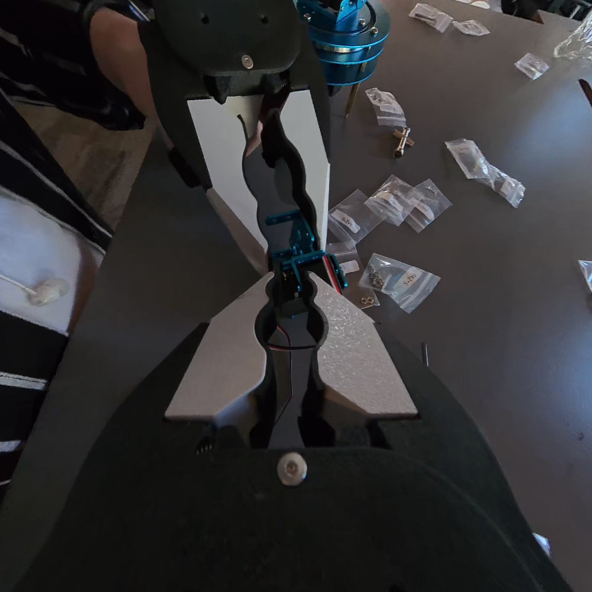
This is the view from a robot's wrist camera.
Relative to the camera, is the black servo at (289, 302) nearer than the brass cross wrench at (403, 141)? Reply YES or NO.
YES
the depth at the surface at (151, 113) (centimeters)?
17.7 centimeters
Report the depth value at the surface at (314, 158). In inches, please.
6.1 inches
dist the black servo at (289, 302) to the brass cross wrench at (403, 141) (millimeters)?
248 millimeters
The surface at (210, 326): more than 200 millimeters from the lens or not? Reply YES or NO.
NO
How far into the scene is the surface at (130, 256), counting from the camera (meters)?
0.196 meters
